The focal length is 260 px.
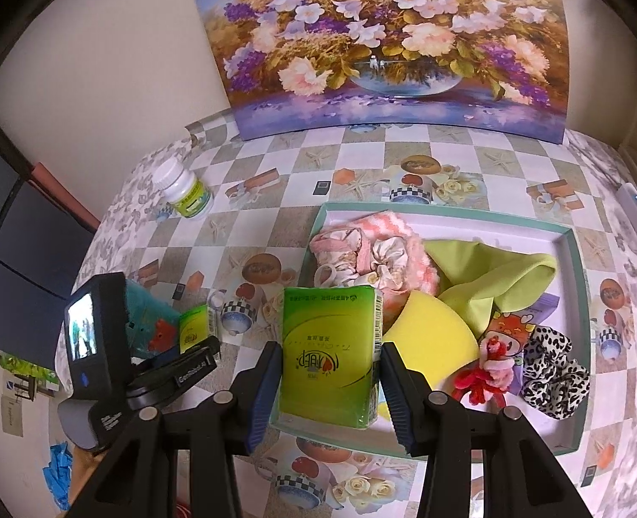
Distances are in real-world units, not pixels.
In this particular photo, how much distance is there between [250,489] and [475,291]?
11.14 inches

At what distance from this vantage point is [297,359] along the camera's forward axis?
0.112 meters

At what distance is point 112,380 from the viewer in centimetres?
10.8

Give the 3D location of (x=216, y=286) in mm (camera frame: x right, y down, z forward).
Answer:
(-129, 33, 312)

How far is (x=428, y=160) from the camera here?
12.24 inches

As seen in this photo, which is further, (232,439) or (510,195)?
(510,195)

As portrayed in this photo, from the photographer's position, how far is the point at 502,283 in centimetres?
15.5

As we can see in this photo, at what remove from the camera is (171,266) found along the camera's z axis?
35.9 cm

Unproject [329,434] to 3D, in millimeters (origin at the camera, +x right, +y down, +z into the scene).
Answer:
(9, 155, 194)

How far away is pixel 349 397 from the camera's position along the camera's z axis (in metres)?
0.100

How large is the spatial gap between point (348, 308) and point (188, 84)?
654 mm

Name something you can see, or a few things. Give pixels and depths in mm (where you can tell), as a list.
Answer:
- flower painting [390,52]
- red pipe-cleaner toy [488,375]: 147 mm
- green cloth [492,277]: 163 mm
- teal-rimmed tray [577,320]
- leopard scrunchie [552,375]
- yellow sponge [433,337]: 170 mm

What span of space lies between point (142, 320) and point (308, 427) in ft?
0.667

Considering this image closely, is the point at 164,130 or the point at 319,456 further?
the point at 164,130

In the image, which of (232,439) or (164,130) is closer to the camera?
(232,439)

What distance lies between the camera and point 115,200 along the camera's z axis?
0.591m

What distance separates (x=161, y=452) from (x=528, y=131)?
0.522 meters

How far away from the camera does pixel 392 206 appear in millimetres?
260
